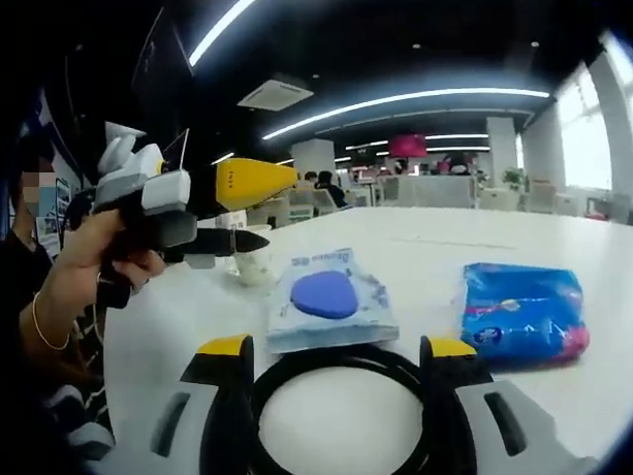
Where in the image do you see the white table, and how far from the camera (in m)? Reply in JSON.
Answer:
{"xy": [478, 253], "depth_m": 0.327}

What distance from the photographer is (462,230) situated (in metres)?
0.487

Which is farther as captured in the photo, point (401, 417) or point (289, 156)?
point (289, 156)

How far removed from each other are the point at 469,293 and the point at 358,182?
393.6 cm

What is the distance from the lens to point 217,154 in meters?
4.729

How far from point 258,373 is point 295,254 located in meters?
0.325

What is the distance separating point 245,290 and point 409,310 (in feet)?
0.769

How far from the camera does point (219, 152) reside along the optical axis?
15.450 feet

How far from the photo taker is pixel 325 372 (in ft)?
0.485

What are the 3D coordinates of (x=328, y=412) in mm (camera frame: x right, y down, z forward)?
(5, 115, 110)

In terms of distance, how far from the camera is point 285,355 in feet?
0.541

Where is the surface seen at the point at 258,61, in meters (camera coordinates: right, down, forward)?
(-0.828, -2.340, 2.152)

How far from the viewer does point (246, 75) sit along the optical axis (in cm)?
242.9

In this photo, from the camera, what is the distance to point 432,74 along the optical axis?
95.78 inches

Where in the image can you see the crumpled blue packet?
(521, 312)

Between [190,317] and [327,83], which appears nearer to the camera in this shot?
[190,317]

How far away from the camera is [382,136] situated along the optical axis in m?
4.468

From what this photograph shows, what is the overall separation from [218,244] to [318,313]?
123mm
